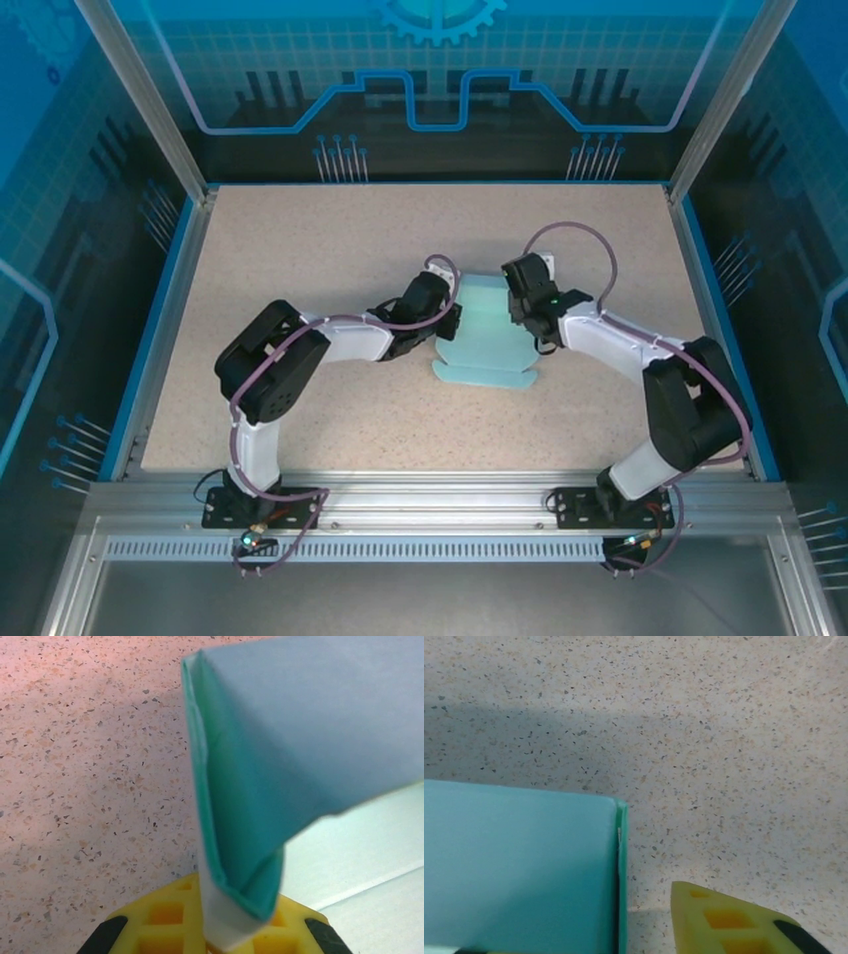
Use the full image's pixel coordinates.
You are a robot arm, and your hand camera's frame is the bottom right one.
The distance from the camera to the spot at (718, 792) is twenty centimetres.
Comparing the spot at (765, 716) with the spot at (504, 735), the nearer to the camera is the spot at (504, 735).
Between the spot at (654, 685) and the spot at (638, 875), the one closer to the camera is the spot at (638, 875).
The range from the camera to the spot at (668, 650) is twenty-three centimetres.
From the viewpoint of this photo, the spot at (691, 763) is twenty centimetres away.
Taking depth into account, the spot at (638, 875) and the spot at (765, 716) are seventeen centimetres apart.
